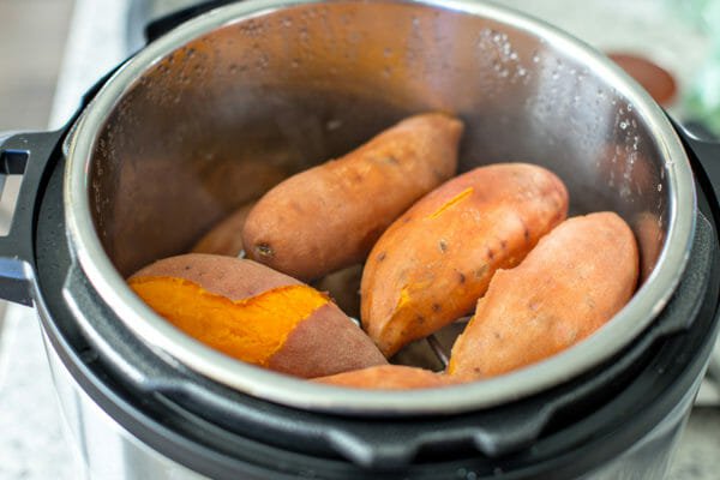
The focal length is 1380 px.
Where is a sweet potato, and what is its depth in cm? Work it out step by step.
Position in the image: (256, 316)
Edges: (138, 273), (385, 361)
Apparent span = sqrt((385 - 138)^2 + (361 - 273)^2) = 262 px
Actual span ≈ 10.5 cm
Distance from the camera = focal length * actual span / apparent span = 1380 * 10.5 / 262 = 55.3 cm
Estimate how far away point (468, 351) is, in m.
0.545
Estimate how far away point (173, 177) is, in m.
0.665
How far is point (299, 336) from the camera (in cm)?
54.5
